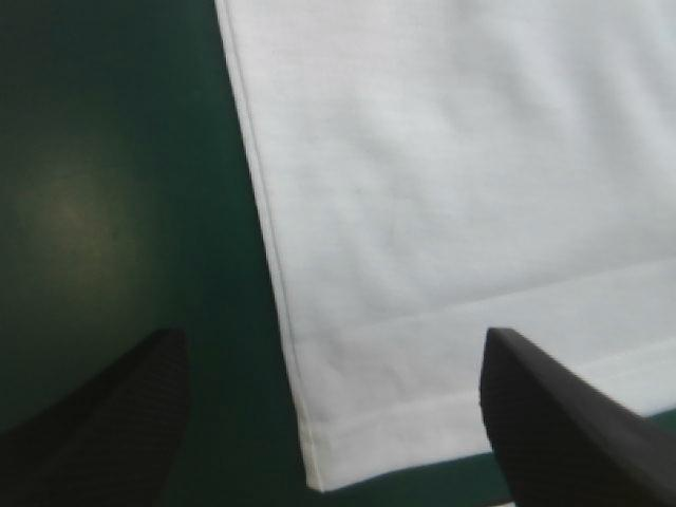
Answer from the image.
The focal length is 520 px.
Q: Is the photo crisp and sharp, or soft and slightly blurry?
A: Soft and slightly blurry
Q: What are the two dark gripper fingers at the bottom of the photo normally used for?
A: Grasping and holding objects
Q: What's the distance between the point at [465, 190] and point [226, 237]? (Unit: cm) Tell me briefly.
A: I get 7.8 centimetres.
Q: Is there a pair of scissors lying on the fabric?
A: No, there are no scissors on the fabric.
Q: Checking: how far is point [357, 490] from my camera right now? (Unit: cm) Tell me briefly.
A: 18.5 centimetres or so.
